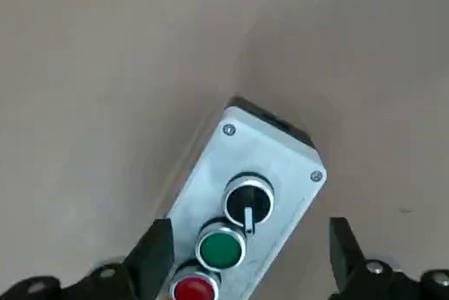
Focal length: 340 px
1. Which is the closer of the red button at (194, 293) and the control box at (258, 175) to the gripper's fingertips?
The control box
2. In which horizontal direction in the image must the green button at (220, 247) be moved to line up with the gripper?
Right
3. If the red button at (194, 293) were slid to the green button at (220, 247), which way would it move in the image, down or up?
Up
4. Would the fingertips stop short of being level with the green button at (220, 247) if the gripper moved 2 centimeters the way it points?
Yes
